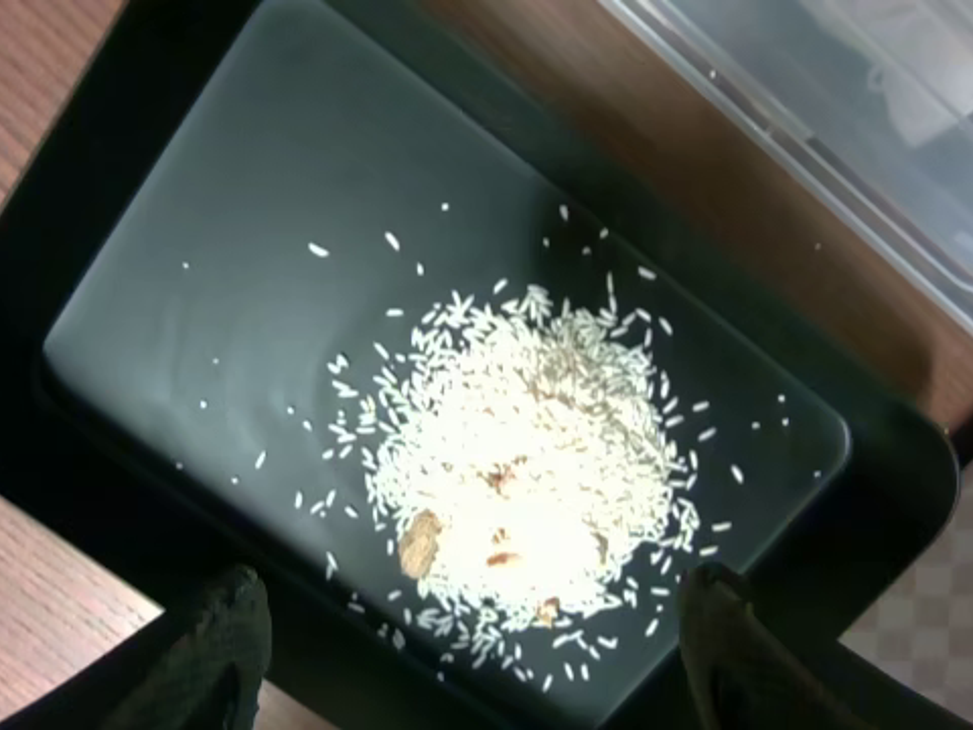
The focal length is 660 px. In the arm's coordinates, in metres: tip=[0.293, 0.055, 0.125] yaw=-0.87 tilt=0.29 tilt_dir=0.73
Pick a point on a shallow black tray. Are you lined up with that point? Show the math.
Shallow black tray: pixel (78, 477)
Where the gripper would land: (468, 404)
Error right in the image ≈ -0.131 m
Error up in the image ≈ -0.025 m
Image right, in the arm's axes = (cos(yaw), sin(yaw)) = (cos(-0.87), sin(-0.87)) = (0.645, -0.764)
Image up, in the arm's axes = (-sin(yaw), cos(yaw)) = (0.764, 0.645)
Move = error right × image right + error up × image up = -0.131 × (0.645, -0.764) + (-0.025) × (0.764, 0.645) = (-0.104, 0.084) m
New position = tip + move = (0.293, 0.055) + (-0.104, 0.084) = (0.189, 0.139) m
Length of the move = √((-0.104)² + 0.084²) = 0.134 m
Lined up (within 0.02 m)? 0.134 ≥ 0.02, so no
